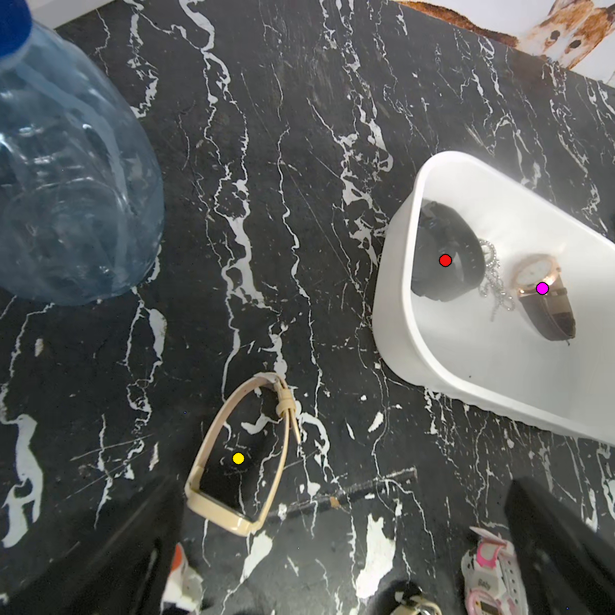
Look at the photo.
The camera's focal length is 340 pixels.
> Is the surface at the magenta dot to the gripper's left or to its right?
Right!
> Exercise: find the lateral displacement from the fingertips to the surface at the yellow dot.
6.1 cm to the left, more or less.
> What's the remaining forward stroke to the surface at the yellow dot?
Estimated 7.4 cm.
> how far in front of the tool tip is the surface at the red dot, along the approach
15.9 cm or so.
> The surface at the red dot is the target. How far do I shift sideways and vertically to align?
Shift 6.8 cm to the right and 0.4 cm up.
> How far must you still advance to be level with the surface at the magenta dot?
It's 20.8 cm.
